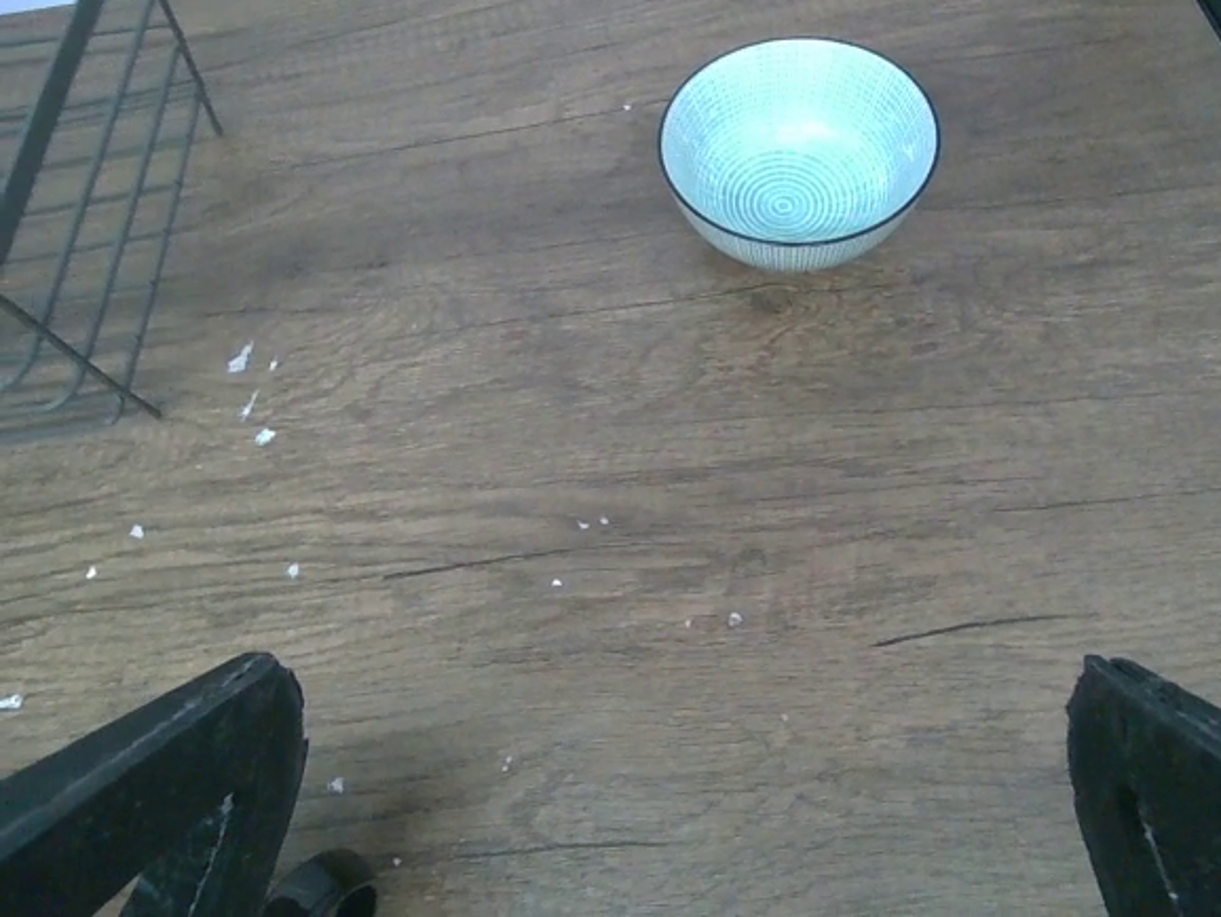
the bowl at pixel (x=799, y=151) span across ... 11.1 centimeters
the rack at pixel (x=87, y=220) distance to camera ... 43.0 centimeters
